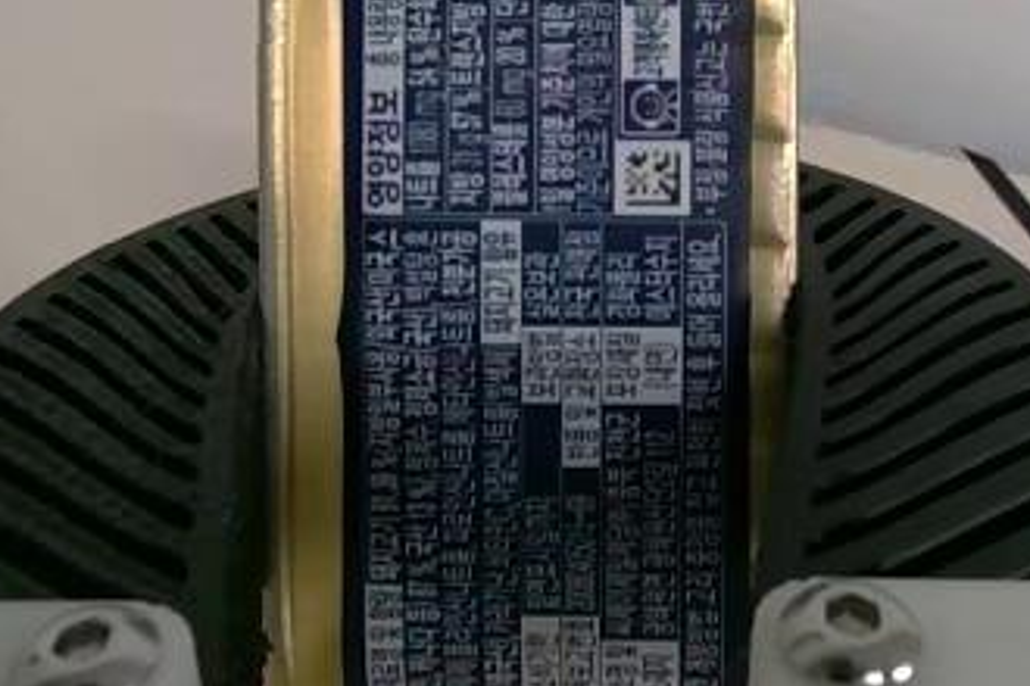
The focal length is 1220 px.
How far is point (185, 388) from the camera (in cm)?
9.7
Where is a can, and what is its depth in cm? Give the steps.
Pixel: (529, 35)
Endpoints: (263, 285), (791, 285)
Size in the image = 791 - 263 = 528 px
True size ≈ 4.5 cm
Depth = focal length · true size / size in the image = 1220 · 4.5 / 528 = 10.4 cm
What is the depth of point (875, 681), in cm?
6.4
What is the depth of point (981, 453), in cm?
8.9
